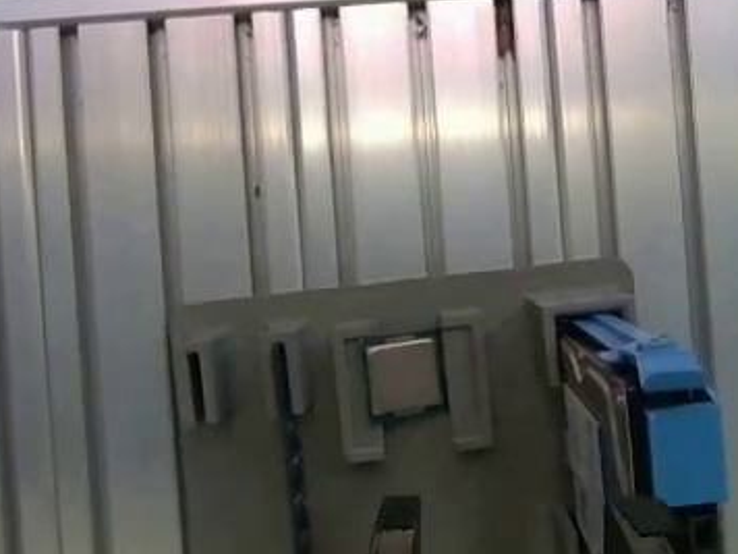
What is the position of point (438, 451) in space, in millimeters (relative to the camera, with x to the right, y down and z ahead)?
(32, 77, 372)

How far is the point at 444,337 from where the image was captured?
361mm

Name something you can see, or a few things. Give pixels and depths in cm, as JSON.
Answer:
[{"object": "disk", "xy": [631, 424], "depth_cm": 21.8}, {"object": "small silver chip", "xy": [407, 376], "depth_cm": 36.2}]

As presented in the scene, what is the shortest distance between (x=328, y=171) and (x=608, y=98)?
0.436 ft

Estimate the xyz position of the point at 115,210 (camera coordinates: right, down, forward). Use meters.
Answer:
(-0.114, -0.031, 0.387)

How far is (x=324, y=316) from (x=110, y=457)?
11.8 cm

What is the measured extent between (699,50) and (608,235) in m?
0.096

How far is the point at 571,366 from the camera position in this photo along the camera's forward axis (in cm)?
30.5

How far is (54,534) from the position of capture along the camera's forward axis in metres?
0.399

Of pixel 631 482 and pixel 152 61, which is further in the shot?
pixel 152 61

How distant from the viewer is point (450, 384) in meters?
0.363

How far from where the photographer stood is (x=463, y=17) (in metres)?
0.368

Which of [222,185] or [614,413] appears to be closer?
[614,413]

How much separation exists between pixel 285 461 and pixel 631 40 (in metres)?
0.246

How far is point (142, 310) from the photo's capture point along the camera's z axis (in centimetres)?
38.9

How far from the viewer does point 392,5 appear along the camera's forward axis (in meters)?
0.371

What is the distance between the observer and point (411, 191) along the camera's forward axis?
0.374 metres

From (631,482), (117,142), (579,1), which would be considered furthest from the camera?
(117,142)
